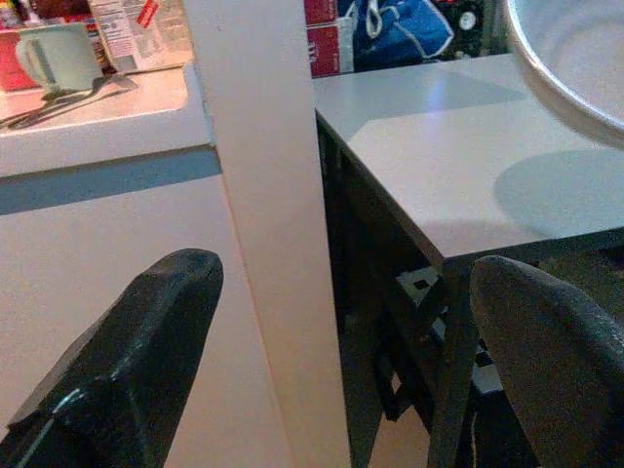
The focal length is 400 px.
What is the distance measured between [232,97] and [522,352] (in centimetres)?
29.9

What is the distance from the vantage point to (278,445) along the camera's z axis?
2.059ft

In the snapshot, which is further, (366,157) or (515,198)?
(366,157)

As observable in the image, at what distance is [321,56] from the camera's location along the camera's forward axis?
2.995ft

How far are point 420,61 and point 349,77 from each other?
27.7 centimetres

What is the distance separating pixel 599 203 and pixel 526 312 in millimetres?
288

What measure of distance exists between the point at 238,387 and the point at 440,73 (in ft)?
2.233

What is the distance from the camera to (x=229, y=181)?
365 mm

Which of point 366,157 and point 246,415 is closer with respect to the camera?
point 366,157

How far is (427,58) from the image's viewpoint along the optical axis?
1013 millimetres

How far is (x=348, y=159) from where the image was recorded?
1.559 feet

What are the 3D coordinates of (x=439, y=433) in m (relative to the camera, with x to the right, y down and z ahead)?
(0.141, 0.229, 0.453)

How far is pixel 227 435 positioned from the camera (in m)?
0.596

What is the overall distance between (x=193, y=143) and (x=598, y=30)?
0.959ft

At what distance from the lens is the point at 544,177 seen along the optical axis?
1.150 ft

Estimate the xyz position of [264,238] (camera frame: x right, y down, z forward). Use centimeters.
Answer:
(-5.1, 0.5, 40.4)

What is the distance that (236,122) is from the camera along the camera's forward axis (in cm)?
33.6

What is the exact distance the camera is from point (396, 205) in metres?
0.337

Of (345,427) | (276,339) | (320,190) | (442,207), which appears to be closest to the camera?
(442,207)

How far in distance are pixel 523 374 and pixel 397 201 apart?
26.5cm

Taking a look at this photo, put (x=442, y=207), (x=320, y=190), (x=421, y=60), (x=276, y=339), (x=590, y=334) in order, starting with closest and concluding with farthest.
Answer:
(x=590, y=334) < (x=442, y=207) < (x=320, y=190) < (x=276, y=339) < (x=421, y=60)

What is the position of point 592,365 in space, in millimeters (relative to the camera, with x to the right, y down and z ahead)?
(44, 21, 63)

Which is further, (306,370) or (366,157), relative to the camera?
(306,370)
